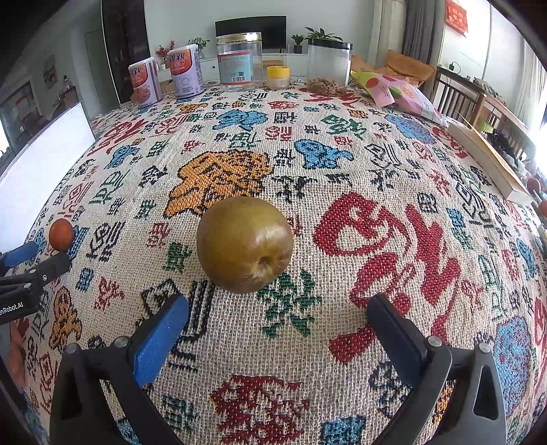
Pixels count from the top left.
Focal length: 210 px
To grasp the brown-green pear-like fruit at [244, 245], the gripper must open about 4.6 cm.
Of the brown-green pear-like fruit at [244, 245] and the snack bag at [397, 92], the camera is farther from the snack bag.
